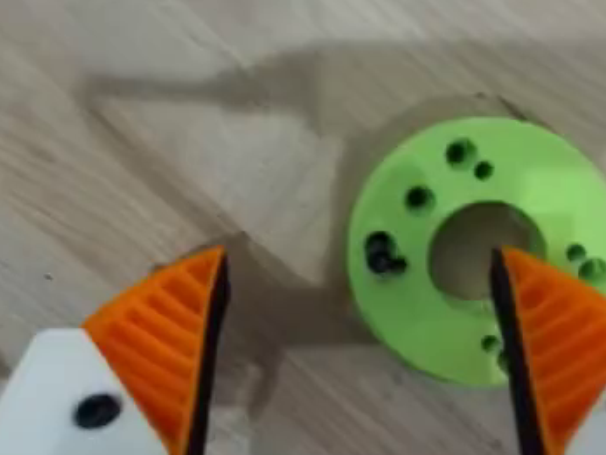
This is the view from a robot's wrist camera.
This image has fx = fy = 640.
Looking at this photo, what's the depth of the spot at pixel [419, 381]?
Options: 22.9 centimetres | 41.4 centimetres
22.9 centimetres

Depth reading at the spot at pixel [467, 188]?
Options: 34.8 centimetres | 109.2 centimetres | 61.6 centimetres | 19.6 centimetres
19.6 centimetres

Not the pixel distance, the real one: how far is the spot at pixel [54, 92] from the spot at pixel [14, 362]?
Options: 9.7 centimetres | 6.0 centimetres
9.7 centimetres

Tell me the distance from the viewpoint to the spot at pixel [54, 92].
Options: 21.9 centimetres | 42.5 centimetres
21.9 centimetres

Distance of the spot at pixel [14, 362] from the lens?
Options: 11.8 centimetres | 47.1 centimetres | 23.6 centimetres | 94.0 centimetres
23.6 centimetres

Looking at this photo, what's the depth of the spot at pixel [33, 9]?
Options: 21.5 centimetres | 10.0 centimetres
21.5 centimetres

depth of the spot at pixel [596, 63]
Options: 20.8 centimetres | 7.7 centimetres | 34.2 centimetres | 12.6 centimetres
20.8 centimetres

